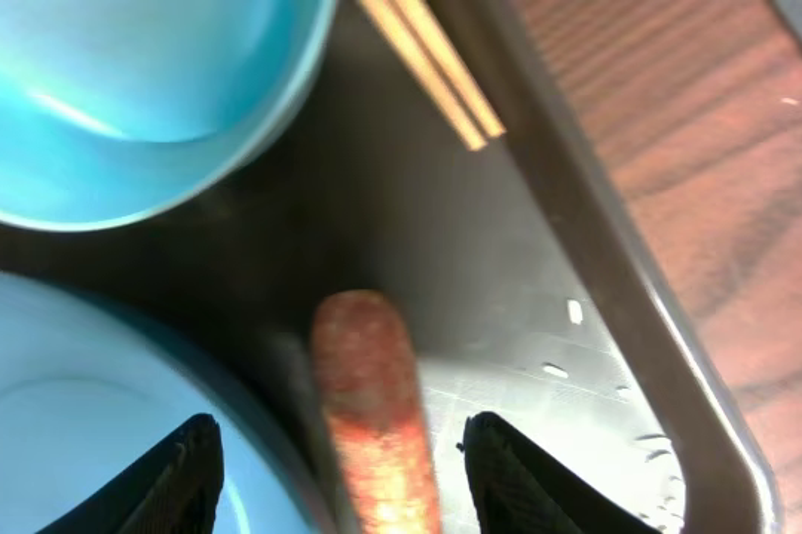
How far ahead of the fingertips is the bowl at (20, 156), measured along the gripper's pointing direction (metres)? 0.048
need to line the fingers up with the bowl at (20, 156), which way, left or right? left
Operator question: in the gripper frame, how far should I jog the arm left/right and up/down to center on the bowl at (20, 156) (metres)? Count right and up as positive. [-0.079, 0.045]
